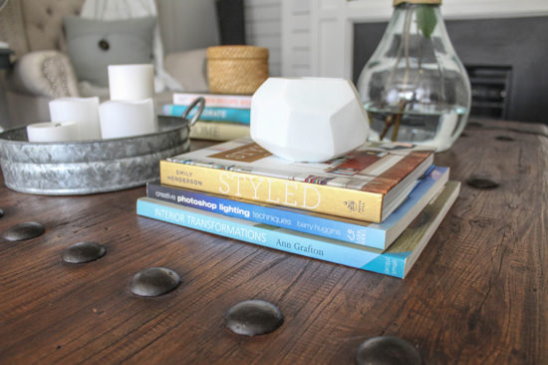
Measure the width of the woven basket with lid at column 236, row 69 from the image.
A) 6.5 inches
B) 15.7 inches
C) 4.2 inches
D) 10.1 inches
C)
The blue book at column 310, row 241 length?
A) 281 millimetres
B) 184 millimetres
A)
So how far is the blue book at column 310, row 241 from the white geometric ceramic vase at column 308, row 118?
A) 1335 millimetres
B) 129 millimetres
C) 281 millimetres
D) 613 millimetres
B)
